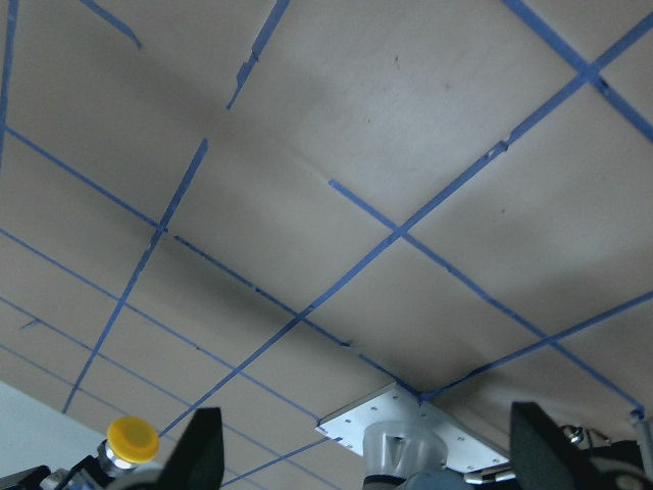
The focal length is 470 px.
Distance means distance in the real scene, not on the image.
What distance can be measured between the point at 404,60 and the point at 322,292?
0.34 m

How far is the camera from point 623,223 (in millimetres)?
472

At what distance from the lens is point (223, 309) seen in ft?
2.49

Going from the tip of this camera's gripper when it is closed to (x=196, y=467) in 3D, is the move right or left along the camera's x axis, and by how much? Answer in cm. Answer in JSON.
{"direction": "left", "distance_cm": 4.4}

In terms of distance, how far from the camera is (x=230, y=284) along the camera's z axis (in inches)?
28.04

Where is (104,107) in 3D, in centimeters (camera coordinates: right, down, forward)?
(-26.2, -16.1, 55.4)

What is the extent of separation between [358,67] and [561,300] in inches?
14.09

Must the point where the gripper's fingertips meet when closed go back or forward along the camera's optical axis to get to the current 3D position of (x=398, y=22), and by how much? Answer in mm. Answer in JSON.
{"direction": "forward", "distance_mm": 246}

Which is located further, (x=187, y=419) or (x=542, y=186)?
(x=187, y=419)

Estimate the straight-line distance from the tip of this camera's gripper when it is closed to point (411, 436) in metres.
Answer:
0.70

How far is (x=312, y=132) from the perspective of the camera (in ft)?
1.64

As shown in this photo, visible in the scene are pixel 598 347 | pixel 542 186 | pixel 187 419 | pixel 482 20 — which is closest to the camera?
pixel 482 20

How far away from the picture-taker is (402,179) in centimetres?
50.8

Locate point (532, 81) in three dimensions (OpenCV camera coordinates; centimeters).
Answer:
(17.5, -14.1, 40.7)

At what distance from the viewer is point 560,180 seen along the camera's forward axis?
1.508 feet

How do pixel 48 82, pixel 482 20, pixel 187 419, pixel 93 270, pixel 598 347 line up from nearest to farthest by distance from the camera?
1. pixel 482 20
2. pixel 48 82
3. pixel 598 347
4. pixel 93 270
5. pixel 187 419

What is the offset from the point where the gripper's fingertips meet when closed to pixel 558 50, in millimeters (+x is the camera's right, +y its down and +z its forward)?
(176, -217, 226)

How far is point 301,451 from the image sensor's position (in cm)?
104.4

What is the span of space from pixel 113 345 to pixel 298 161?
0.65 metres

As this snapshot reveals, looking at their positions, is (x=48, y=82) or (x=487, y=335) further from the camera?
(x=487, y=335)

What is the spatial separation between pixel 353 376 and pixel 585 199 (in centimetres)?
46.5

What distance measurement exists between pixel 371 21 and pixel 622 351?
1.619 feet

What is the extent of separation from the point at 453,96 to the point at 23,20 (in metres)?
0.46

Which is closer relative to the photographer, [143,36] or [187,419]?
[143,36]

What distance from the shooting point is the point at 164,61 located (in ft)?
1.61

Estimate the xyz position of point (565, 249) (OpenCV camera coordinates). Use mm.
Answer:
(255, 5, 510)

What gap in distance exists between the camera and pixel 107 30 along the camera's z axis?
1.591 feet
